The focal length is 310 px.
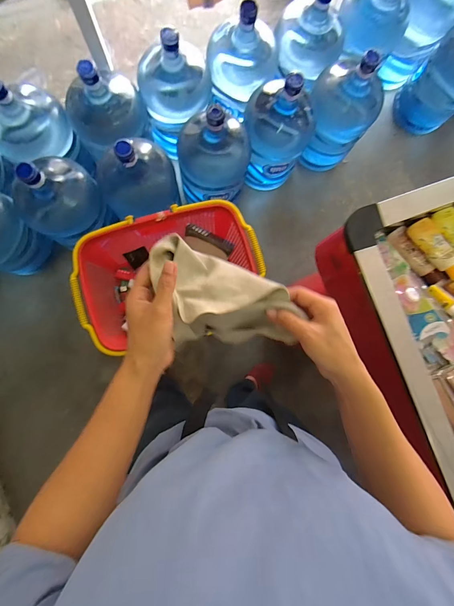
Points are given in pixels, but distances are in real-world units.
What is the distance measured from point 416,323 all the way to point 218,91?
1135mm

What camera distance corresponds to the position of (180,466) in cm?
27.8

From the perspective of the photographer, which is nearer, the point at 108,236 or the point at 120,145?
the point at 108,236

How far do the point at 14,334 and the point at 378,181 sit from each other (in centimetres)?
185.8

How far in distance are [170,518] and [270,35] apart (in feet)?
4.924

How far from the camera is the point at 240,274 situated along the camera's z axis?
0.389 meters

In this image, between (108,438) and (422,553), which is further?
(108,438)

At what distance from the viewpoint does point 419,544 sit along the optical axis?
23.7cm

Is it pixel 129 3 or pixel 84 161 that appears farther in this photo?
pixel 129 3

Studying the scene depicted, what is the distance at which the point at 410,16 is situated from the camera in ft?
3.863

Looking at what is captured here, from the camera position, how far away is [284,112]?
105.6 cm

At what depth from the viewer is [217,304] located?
375mm

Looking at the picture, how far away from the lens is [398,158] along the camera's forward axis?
150.8 centimetres

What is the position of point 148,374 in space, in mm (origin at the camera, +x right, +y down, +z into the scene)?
(-88, 80, 339)

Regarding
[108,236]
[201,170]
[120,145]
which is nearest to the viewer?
[108,236]

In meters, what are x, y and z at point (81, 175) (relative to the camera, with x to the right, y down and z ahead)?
(-0.491, -0.428, 1.029)

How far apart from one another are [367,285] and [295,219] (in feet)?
3.479

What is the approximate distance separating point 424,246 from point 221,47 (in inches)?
41.01

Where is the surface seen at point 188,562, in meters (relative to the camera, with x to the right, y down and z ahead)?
(-0.025, 0.166, 0.196)

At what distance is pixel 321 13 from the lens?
107.1 centimetres

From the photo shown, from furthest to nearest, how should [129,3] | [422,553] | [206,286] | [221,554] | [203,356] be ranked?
[129,3] → [203,356] → [206,286] → [422,553] → [221,554]

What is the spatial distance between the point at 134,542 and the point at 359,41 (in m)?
1.806

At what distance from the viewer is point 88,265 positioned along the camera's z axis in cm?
70.4
